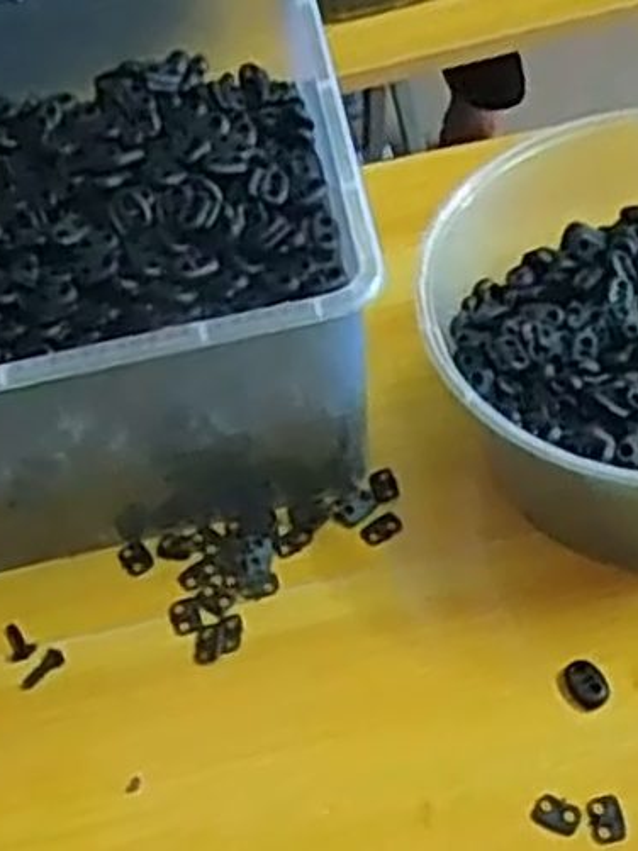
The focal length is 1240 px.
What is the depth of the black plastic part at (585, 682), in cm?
51.6
